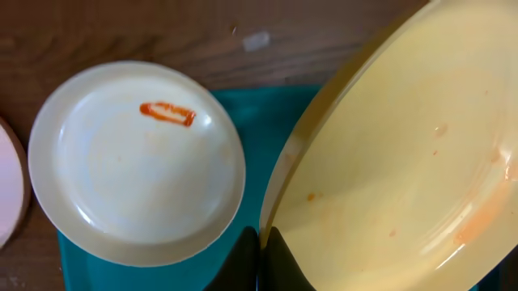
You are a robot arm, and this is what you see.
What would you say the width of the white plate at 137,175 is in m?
0.190
